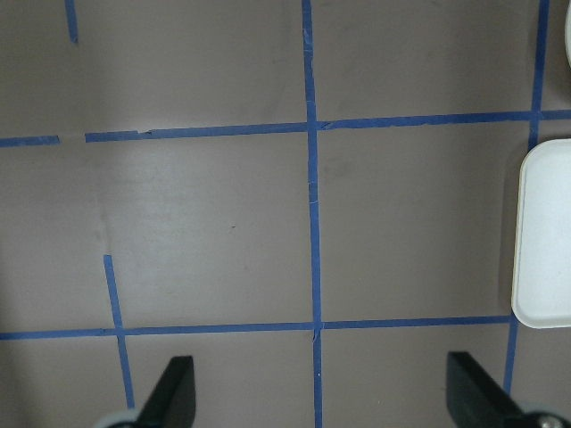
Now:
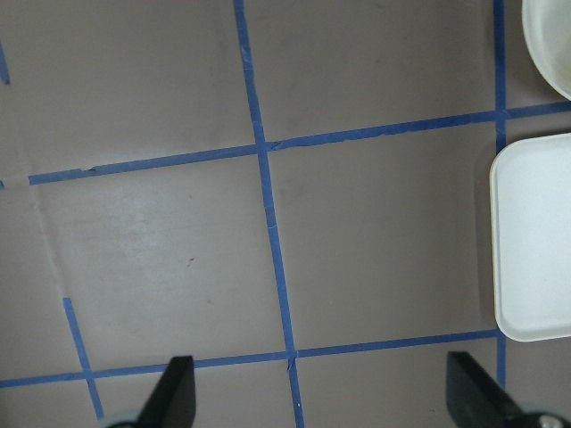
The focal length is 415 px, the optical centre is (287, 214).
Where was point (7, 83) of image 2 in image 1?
[75, 41]
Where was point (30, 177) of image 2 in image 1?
[87, 135]
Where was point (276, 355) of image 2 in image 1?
[302, 325]
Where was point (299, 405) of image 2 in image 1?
[319, 375]
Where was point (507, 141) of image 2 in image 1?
[538, 140]
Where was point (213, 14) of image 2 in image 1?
out of view
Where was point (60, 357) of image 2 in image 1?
[93, 312]
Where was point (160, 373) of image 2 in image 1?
[189, 334]
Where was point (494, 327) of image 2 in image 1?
[509, 313]
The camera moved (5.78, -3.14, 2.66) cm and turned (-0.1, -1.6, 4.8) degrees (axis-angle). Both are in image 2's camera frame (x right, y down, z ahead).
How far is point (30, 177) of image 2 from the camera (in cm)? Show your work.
Same point in image 1: (87, 135)
Lens distortion: small
Corrected for the turn = (87, 135) rotated by (0.1, 1.6, -4.8) degrees = (95, 152)
Shift in x = 95 − 30 = 65 px
Pixels from centre = 95 − 287 = -192 px
Depth = (focal length × move right − pixels from centre × move ahead) / shift = (415 × 5.78 − (-192) × 2.66) / 65 = (2398.7 − (-510.72)) / 65 = 2909.42 / 65 = 44.8 cm
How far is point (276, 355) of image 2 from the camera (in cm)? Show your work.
Same point in image 1: (302, 325)
Lens distortion: small
Corrected for the turn = (302, 325) rotated by (0.1, 1.6, -4.8) degrees = (323, 322)
Shift in x = 323 − 276 = 47 px
Pixels from centre = 323 − 287 = 36 px
Depth = (focal length × move right − pixels from centre × move ahead) / shift = (415 × 5.78 − 36 × 2.66) / 47 = (2398.7 − 95.76) / 47 = 2302.94 / 47 = 49.0 cm
